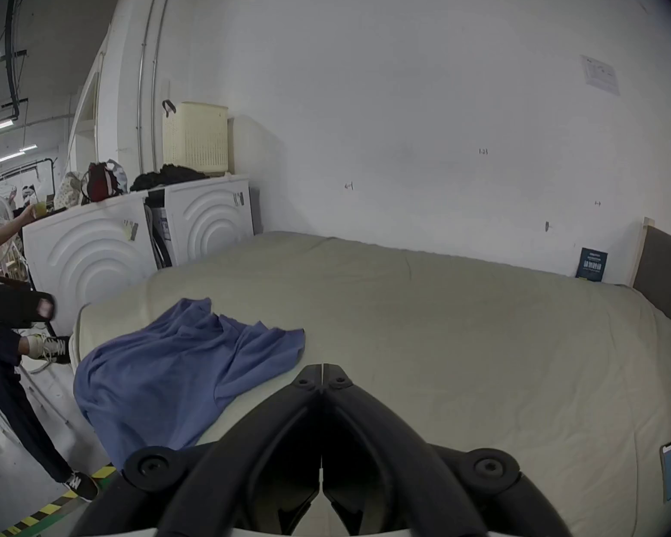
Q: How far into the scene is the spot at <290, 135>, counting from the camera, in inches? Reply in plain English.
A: Along the camera's viewing axis, the spot at <290, 135> is 49.6 inches out.
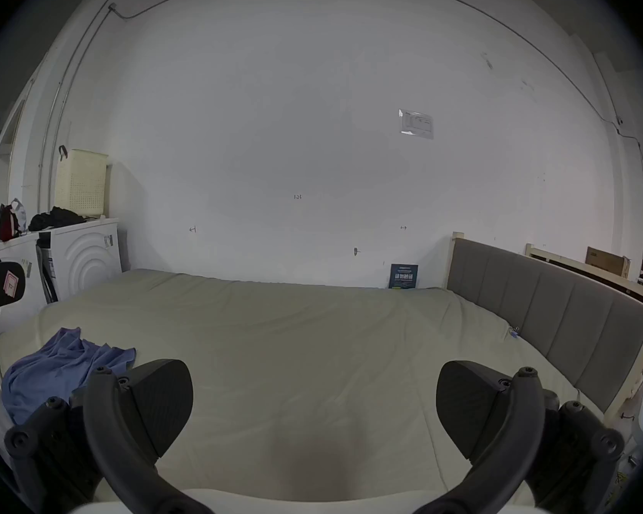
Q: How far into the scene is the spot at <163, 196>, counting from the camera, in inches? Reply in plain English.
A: Along the camera's viewing axis, the spot at <163, 196> is 44.8 inches out.
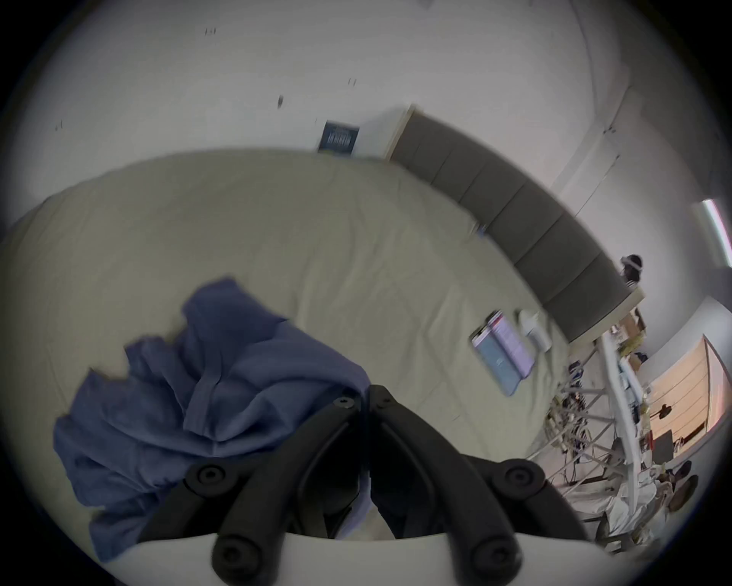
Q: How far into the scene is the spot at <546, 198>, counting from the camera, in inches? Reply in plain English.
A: Along the camera's viewing axis, the spot at <546, 198> is 18.8 inches out.
